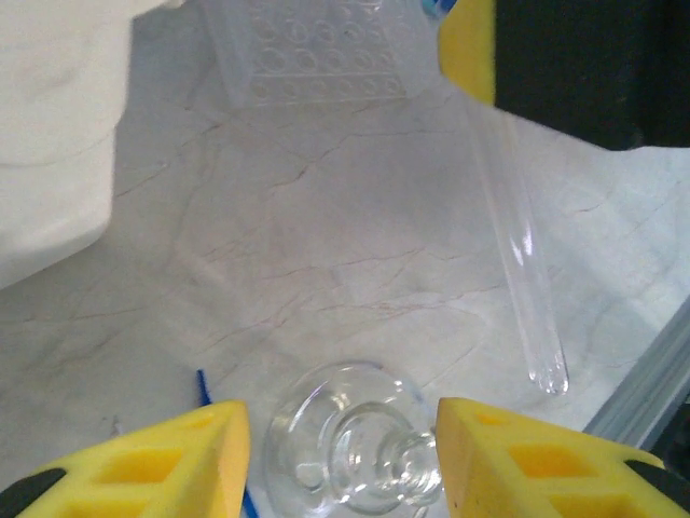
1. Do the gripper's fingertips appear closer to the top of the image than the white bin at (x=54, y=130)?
No.
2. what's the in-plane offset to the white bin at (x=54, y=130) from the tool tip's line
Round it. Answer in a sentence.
Aiming the tool tip at the white bin at (x=54, y=130) without moving forward requires 6 cm left and 6 cm up.
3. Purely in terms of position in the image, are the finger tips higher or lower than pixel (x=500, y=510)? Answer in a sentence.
In the image, the finger tips appear higher than pixel (x=500, y=510).
